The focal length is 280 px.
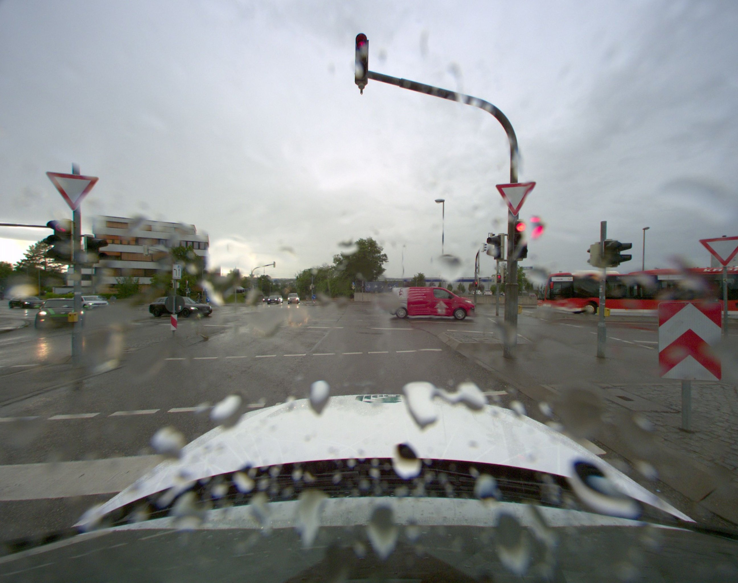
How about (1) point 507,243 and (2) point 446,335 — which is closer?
(1) point 507,243

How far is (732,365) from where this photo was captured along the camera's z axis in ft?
20.1

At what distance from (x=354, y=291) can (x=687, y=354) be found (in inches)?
1858

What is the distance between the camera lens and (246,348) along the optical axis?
758cm

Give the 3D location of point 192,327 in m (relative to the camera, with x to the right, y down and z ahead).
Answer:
(-5.99, 1.21, 9.10)

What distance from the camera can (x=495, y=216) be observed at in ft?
21.1

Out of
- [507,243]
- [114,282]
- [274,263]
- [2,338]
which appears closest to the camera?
[507,243]

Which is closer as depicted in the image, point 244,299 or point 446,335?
point 446,335

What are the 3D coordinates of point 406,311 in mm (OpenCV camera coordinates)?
(1882, 1271, 16124)

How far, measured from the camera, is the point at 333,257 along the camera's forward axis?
5903 cm

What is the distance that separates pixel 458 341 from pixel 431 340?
96cm

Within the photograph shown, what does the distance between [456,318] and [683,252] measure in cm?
959

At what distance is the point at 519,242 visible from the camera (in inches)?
241

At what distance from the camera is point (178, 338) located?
8821 mm

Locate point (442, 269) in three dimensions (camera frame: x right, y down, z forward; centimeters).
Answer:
(485, -141, 1976)

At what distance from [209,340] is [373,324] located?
6714mm

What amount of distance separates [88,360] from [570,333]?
14573 millimetres

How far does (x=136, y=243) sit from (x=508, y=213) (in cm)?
7208

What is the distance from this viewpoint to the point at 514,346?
24.5ft

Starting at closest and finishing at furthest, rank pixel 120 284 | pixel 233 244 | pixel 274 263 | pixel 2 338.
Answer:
pixel 2 338, pixel 233 244, pixel 274 263, pixel 120 284

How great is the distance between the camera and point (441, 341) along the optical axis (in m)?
8.17

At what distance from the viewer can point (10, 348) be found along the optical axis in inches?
343
